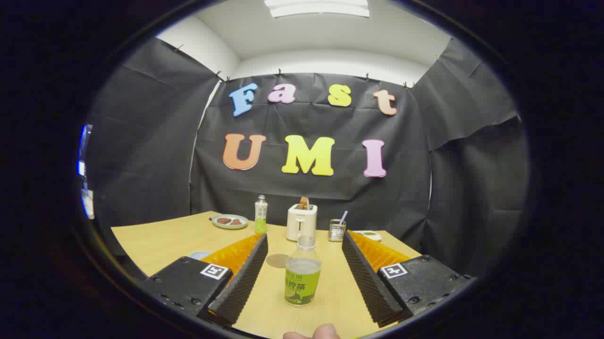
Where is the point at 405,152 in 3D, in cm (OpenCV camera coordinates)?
(66.0, -15.2, 85.2)

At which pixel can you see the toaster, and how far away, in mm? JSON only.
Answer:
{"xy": [302, 221], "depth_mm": 593}

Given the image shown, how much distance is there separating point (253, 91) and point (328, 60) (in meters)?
0.816

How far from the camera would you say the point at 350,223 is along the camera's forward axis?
858 millimetres

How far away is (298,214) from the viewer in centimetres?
59.5

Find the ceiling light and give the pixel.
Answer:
(317, 7)

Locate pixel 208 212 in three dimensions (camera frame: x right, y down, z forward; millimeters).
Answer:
(-622, 292, 785)

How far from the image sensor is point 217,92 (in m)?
1.037

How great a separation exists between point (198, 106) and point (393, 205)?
1.702 metres

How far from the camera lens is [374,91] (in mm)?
954

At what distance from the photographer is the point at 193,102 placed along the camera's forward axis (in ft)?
2.704

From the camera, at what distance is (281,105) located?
39.33 inches

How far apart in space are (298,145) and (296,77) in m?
0.709

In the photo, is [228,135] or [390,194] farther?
[228,135]

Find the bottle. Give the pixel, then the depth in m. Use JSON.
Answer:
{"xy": [302, 273], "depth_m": 0.187}

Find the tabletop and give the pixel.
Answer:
(155,245)

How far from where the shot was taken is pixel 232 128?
3.268ft

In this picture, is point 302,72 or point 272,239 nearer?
point 272,239

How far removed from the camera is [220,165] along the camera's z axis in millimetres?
940

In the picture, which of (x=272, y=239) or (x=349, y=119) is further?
(x=349, y=119)

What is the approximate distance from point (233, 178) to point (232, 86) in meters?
0.981
